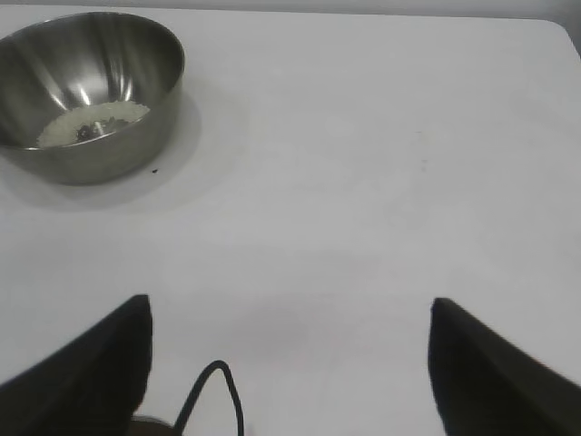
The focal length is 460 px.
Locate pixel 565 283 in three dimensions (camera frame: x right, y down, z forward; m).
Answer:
(0.202, 0.057, 0.351)

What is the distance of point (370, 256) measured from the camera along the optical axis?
0.37 m

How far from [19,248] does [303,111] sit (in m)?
0.29

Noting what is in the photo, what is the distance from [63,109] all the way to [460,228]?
1.274ft

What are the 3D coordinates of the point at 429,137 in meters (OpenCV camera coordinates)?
(0.133, -0.069, 0.455)

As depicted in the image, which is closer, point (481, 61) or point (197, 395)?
point (197, 395)

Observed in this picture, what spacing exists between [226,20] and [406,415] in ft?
1.65

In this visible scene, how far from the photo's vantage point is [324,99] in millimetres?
495

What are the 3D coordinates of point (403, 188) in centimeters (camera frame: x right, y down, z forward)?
(9.7, -1.7, 41.3)

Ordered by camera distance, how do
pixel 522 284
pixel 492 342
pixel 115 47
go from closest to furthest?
pixel 492 342 → pixel 522 284 → pixel 115 47

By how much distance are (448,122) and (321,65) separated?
159 millimetres

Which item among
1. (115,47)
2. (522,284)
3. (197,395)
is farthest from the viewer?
(115,47)

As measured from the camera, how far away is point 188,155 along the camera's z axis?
442mm

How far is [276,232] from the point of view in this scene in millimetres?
383

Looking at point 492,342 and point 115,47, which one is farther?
point 115,47

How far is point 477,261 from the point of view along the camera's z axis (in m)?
0.36

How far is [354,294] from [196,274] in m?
0.12

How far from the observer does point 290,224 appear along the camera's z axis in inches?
15.31

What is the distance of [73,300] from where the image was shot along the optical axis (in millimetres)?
345

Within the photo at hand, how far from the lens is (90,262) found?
0.37 metres

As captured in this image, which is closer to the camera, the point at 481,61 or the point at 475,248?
the point at 475,248

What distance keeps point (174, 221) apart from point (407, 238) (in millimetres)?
193

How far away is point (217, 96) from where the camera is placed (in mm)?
499
